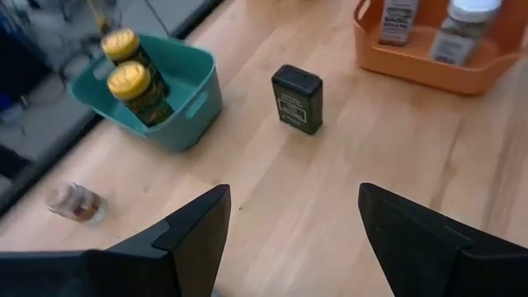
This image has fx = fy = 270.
Which way should a wrist camera swing, right or left, to re-center its view from the small grey-brown-topped jar at 75,203 to the slim black jar at 297,99?
right

Suppose the small grey-brown-topped jar at 75,203 leans over sideways onto the slim black jar at 297,99. Which side of the small grey-brown-topped jar at 75,203 should be propped, left or right, camera's view?
right

In a top-to-bottom list of what's in the photo, would the slim black jar at 297,99 be placed ahead of the small grey-brown-topped jar at 75,203?
yes

